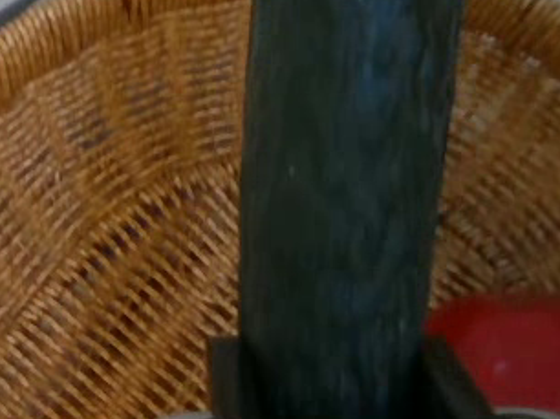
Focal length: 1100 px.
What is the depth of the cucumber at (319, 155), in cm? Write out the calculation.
True size: about 2.8 cm
Edge pixels: (244, 151), (443, 164)
Size in the image = sqrt((443 - 244)^2 + (164 - 151)^2) = 199 px
Distance from the camera = focal length * true size / size in the image = 1100 * 2.8 / 199 = 15.5 cm
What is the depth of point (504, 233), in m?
0.373
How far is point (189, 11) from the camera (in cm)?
38.7
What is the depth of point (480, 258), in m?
0.372
